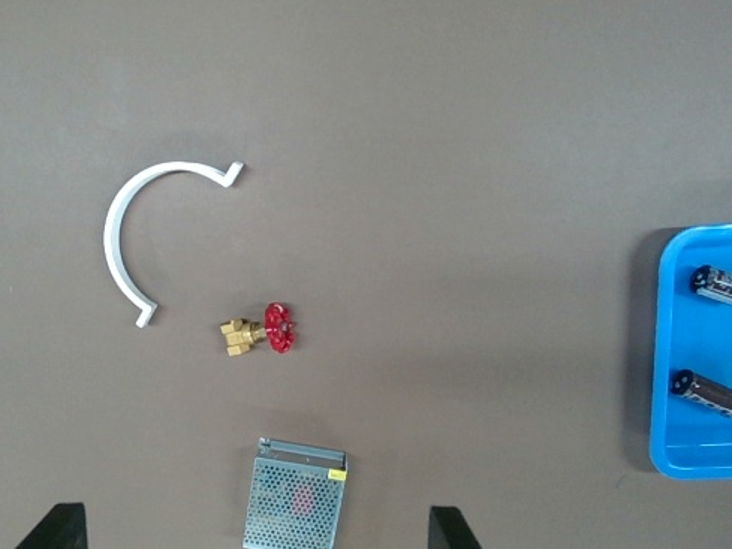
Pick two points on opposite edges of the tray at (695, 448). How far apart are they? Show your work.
Physical size ≈ 26.4 cm
Opposite edges: (707, 226), (707, 479)
Size in the image = 479 − 226 = 253 px
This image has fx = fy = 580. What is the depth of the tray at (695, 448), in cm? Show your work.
Distance from the camera = focal length × physical size ÷ size in the image = 580 × 26.4 ÷ 253 = 60.5 cm
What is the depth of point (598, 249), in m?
0.59
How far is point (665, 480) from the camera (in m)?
0.64
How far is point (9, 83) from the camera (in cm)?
59.3
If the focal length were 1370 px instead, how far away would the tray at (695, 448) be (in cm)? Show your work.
Distance from the camera = focal length × physical size ÷ size in the image = 1370 × 26.4 ÷ 253 = 143.0 cm
